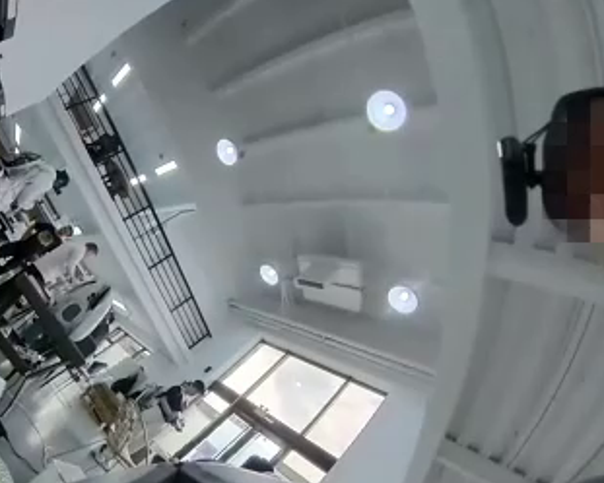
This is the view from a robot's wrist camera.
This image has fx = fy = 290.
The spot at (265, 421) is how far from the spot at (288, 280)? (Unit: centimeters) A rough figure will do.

approx 315 cm

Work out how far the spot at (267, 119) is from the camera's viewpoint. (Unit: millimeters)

The depth is 6563 mm.

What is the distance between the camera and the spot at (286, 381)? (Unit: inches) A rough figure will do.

Its depth is about 235 in.

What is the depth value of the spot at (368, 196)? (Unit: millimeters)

Somewhere near 6054 mm.

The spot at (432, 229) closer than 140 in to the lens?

Nope

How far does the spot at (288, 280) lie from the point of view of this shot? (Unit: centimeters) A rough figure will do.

Roughly 684 cm.

